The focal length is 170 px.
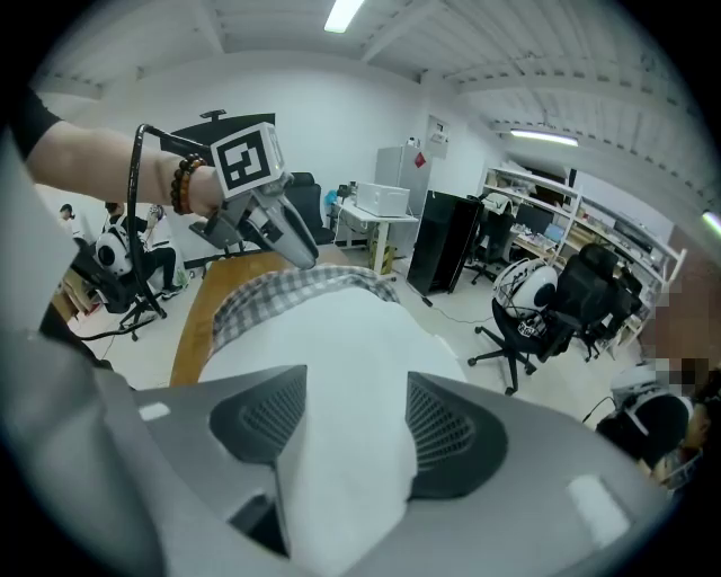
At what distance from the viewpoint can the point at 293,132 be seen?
4.812 ft

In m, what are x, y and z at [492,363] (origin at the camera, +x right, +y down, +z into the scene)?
(1.016, 0.630, 1.086)

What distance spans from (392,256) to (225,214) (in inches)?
69.89

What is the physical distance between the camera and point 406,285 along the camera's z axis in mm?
1890

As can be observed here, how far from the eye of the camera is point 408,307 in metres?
1.595

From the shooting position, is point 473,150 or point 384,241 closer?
point 384,241

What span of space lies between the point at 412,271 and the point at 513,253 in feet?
4.414

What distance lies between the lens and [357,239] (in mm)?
2524

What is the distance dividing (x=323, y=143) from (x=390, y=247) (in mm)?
1434

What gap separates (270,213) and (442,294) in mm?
1894

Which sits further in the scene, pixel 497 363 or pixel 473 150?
pixel 473 150

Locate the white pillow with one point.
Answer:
(337, 328)

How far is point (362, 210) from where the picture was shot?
1526 millimetres

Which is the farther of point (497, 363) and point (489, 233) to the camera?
point (489, 233)

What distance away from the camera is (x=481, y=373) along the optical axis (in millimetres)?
1023

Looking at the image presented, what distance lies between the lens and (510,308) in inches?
35.29

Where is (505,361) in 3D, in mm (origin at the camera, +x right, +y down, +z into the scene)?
(1164, 640, 1098)

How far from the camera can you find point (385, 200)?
129.7cm
